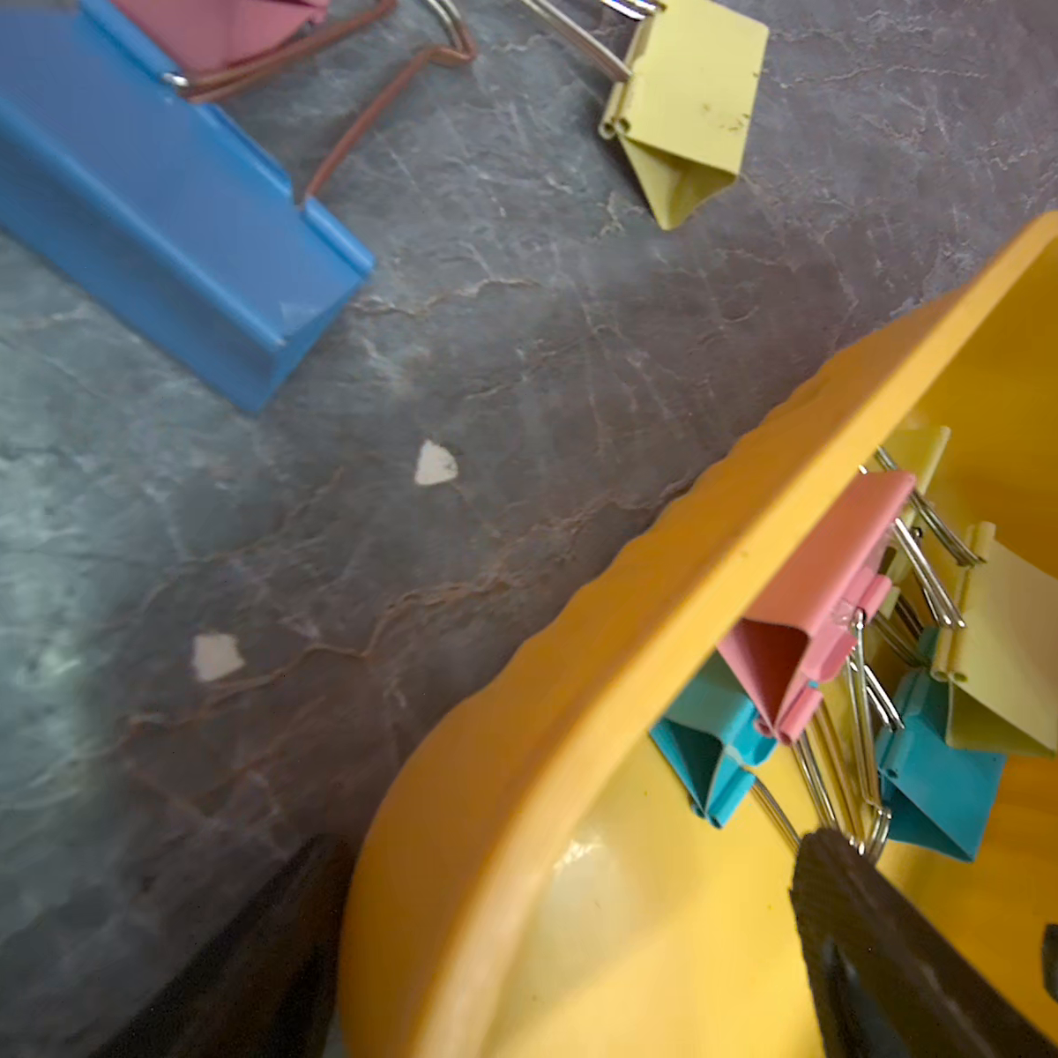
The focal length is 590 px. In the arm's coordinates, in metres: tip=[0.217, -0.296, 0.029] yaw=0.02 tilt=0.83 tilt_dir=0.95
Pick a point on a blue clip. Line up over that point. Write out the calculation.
Blue clip: at (124, 178)
Spot straight below the gripper: (505, 819)
Error right in the image ≈ -0.066 m
Error up in the image ≈ 0.089 m
Image right, in the arm's axes = (cos(yaw), sin(yaw)) = (cos(0.02), sin(0.02)) = (1.000, 0.020)
Image up, in the arm's axes = (-sin(yaw), cos(yaw)) = (-0.020, 1.000)
Move = error right × image right + error up × image up = -0.066 × (1.000, 0.020) + 0.089 × (-0.020, 1.000) = (-0.068, 0.088) m
Target = tip + move = (0.217, -0.296) + (-0.068, 0.088) = (0.149, -0.208) m
Distance to move = √((-0.068)² + 0.088²) = 0.111 m
Lined up already (within 0.02 m)? 0.111 ≥ 0.02, so no
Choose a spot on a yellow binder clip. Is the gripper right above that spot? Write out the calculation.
Yellow binder clip: at (682, 97)
Spot straight below the gripper: (505, 819)
Error right in the image ≈ 0.038 m
Error up in the image ≈ 0.155 m
Image right, in the arm's axes = (cos(yaw), sin(yaw)) = (cos(0.02), sin(0.02)) = (1.000, 0.020)
Image up, in the arm's axes = (-sin(yaw), cos(yaw)) = (-0.020, 1.000)
Move = error right × image right + error up × image up = 0.038 × (1.000, 0.020) + 0.155 × (-0.020, 1.000) = (0.035, 0.156) m
Target = tip + move = (0.217, -0.296) + (0.035, 0.156) = (0.252, -0.140) m
Distance to move = √(0.035² + 0.156²) = 0.160 m
Lined up (within 0.02 m)? 0.160 ≥ 0.02, so no
